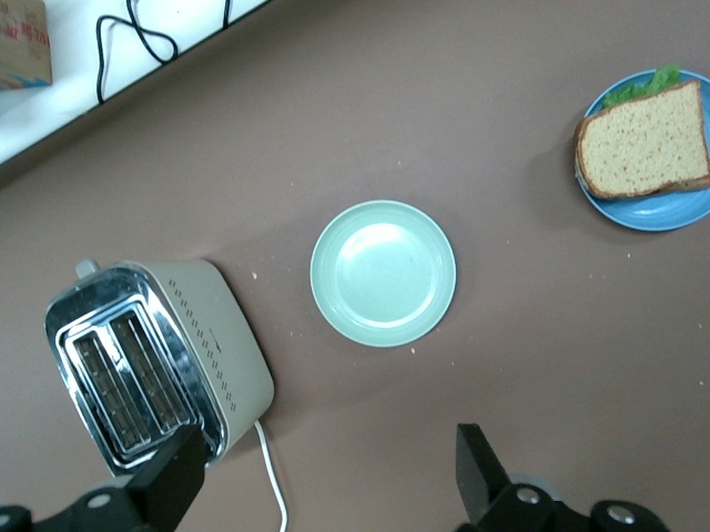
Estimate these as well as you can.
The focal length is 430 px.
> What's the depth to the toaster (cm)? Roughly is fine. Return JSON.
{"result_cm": 46}
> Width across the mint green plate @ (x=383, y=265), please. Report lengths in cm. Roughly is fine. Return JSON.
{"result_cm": 20}
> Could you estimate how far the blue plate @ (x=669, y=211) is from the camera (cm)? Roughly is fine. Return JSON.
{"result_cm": 54}
